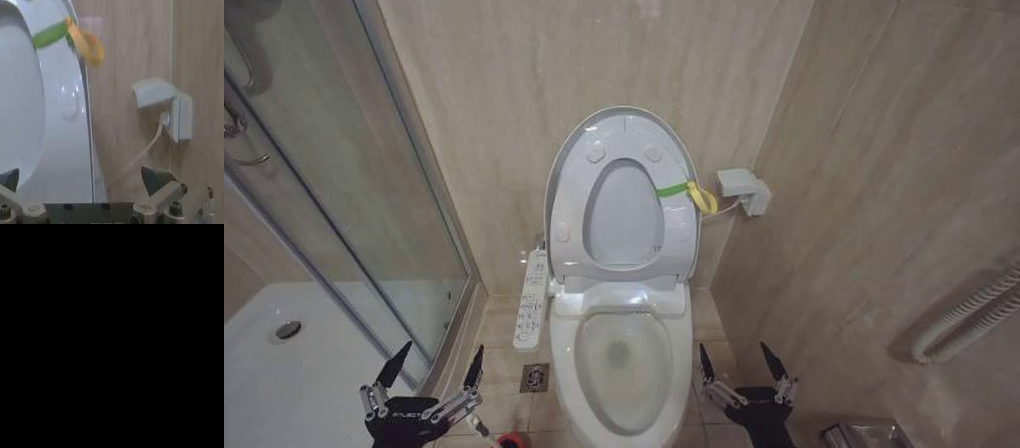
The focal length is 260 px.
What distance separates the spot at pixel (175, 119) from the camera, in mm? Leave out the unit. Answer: 748
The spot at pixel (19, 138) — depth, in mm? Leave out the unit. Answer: 550
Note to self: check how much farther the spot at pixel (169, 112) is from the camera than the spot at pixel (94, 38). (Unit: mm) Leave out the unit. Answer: 258
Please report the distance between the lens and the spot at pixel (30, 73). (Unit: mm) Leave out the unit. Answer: 554
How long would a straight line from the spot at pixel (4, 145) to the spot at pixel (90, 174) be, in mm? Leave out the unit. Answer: 207
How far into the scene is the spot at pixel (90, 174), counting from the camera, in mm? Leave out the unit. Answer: 496
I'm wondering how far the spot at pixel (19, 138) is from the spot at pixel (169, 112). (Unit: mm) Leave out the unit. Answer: 429
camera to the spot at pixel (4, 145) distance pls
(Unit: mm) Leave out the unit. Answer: 546
